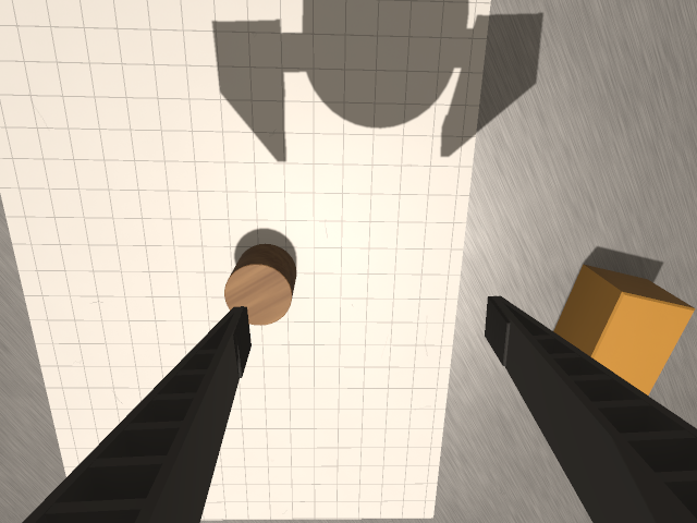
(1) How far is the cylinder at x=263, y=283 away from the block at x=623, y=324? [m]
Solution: 0.205
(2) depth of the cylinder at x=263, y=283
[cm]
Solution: 26.4
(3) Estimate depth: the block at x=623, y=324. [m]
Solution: 0.270
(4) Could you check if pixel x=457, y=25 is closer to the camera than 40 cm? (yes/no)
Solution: yes
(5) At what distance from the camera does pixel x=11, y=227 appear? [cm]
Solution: 28.6
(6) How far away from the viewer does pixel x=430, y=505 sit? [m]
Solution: 0.372
